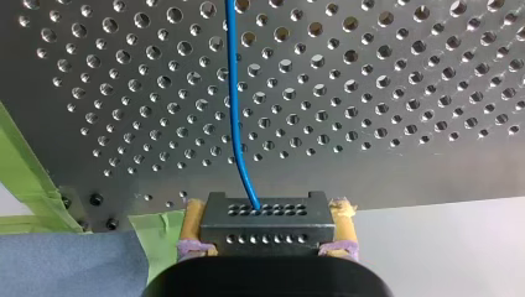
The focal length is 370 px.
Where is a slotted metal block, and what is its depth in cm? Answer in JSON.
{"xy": [285, 229], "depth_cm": 10.2}
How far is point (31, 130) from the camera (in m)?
0.270
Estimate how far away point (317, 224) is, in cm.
10.3
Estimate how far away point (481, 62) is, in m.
0.229
